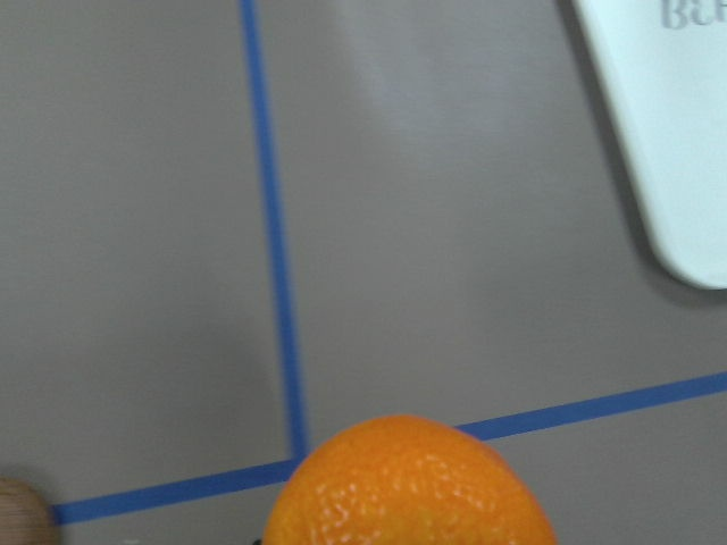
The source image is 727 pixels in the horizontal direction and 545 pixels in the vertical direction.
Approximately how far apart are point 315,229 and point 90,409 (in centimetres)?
15.4

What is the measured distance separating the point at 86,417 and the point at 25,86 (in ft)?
0.699

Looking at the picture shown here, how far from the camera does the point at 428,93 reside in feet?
1.115

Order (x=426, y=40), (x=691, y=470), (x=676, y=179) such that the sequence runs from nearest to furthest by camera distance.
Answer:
(x=691, y=470) → (x=676, y=179) → (x=426, y=40)

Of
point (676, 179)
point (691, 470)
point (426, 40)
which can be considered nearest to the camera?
point (691, 470)

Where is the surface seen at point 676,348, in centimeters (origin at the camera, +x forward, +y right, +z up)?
(29.6, 17.5, -4.1)

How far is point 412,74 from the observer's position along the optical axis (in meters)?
0.344

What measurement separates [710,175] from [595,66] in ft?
0.329

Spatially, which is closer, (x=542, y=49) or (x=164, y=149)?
(x=164, y=149)

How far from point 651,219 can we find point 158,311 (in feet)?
0.955

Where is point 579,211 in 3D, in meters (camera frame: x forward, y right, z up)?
(0.318, 0.130, 0.038)

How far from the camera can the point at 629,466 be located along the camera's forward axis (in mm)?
277

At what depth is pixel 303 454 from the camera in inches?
10.76

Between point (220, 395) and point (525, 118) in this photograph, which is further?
point (525, 118)

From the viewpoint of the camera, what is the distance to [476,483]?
0.140m

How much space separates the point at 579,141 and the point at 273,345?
0.743ft

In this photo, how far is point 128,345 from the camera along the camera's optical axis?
0.287 metres

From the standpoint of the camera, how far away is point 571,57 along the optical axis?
13.82 inches

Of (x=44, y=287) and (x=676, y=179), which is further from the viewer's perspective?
(x=676, y=179)

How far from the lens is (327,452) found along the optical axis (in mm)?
155

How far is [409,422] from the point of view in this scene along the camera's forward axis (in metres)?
0.159

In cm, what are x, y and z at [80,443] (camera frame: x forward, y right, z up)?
(27.1, -14.6, -8.6)

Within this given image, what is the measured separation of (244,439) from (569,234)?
0.218m
